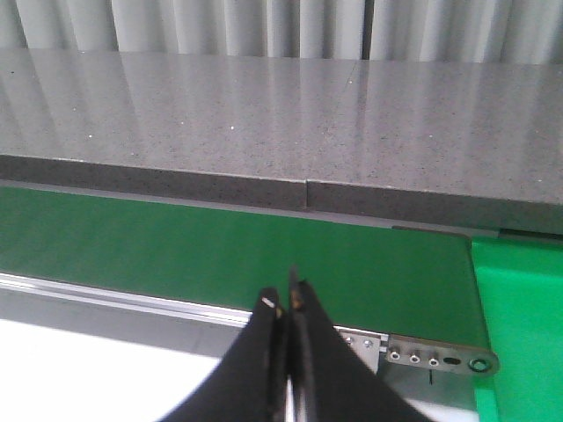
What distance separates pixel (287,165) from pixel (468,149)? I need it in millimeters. 245 millimeters
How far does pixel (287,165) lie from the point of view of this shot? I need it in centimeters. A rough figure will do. 56 centimeters
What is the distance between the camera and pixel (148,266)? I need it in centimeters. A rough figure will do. 43 centimeters
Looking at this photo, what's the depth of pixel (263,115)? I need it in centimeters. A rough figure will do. 72 centimeters
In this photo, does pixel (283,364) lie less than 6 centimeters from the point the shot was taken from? no
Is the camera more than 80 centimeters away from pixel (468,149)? no
